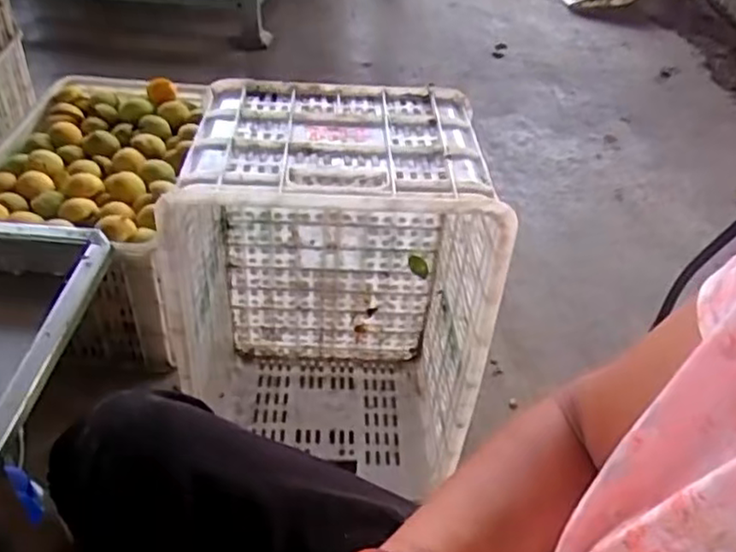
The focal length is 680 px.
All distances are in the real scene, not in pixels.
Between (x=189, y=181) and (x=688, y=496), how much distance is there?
0.55 metres

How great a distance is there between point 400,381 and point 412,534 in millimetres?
793

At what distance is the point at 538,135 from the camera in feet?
5.78

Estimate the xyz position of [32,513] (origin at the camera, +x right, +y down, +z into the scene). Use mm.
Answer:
(-365, 258, 727)

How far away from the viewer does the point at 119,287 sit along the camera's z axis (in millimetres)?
999

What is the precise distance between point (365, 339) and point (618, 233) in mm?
683

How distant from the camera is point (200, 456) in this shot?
0.47 meters

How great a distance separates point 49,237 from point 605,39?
2.02 metres

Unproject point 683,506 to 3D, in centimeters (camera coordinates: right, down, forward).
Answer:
(10.6, 7.7, 23.3)

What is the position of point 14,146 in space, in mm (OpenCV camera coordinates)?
(-595, -218, 1123)

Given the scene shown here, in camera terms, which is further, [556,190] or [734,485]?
[556,190]

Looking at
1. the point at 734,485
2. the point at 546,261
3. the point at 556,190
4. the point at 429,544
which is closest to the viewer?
the point at 734,485

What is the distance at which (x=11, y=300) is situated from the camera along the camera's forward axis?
71.1 centimetres

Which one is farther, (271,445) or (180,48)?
(180,48)

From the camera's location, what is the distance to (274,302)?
1.06 metres

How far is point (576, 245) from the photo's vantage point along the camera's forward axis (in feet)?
4.76

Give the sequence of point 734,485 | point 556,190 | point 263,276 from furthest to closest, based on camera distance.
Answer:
1. point 556,190
2. point 263,276
3. point 734,485

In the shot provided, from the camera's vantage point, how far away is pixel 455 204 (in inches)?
25.74

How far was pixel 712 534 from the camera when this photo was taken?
23.1 cm

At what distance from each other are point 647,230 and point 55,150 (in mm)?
1203

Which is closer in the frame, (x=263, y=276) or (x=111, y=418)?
(x=111, y=418)

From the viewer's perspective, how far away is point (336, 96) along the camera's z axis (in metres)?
0.81

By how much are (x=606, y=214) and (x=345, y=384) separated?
2.581ft
